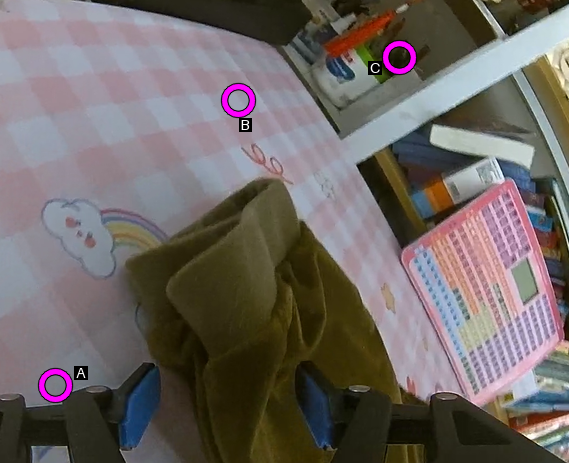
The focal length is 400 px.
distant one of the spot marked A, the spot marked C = the spot marked C
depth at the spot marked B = 358 millimetres
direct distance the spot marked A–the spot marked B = 299 millimetres
